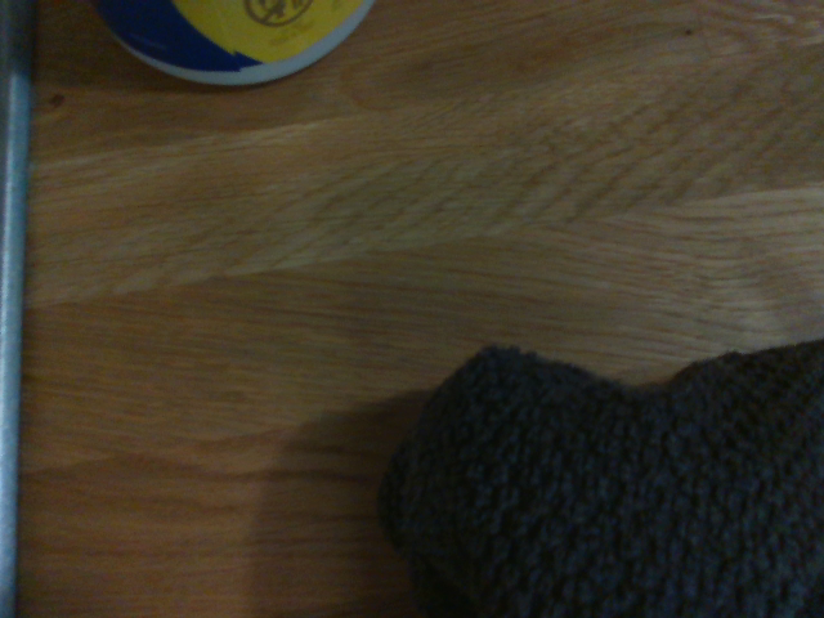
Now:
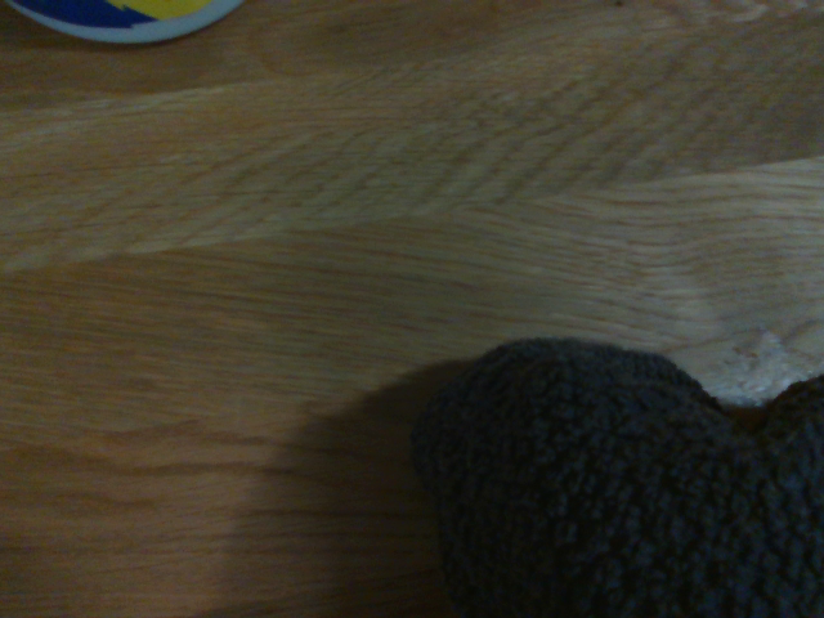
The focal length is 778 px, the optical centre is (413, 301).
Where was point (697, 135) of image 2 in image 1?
[767, 154]
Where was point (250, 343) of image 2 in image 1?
[334, 355]
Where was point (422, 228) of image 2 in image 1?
[495, 248]
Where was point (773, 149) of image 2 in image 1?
out of view
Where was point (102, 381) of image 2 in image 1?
[202, 390]
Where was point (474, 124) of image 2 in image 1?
[544, 149]
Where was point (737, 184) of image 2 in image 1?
[809, 201]
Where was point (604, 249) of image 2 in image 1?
[674, 265]
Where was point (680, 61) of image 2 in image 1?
[748, 83]
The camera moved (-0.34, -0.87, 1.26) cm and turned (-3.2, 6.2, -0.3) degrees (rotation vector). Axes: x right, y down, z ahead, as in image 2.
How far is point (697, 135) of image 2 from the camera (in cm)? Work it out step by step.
Match in image 1: (767, 154)
Lens distortion: small
With the camera's turn undone = (767, 154) rotated by (3.2, -6.2, 0.3) degrees = (674, 117)
Disparity in x = 674 − 697 = -23 px
Pixels from centre = 674 − 413 = 261 px
Depth = (focal length × move right − pixels from centre × move ahead) ÷ disparity = (778 × (-0.34) − 261 × 1.26) ÷ (-23) = (-264.52 − 328.86) ÷ (-23) = -593.38 ÷ (-23) = 25.8 cm
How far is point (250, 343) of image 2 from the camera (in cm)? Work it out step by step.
Match in image 1: (334, 355)
Lens distortion: small
With the camera's turn undone = (334, 355) rotated by (3.2, -6.2, 0.3) degrees = (248, 311)
Disparity in y = 311 − 343 = -32 px
Pixels from centre = 311 − 301 = 10 px
Depth = (focal length × move down − pixels from centre × move ahead) ÷ disparity = (778 × (-0.87) − 10 × 1.26) ÷ (-32) = (-676.86 − 12.6) ÷ (-32) = -689.46 ÷ (-32) = 21.5 cm
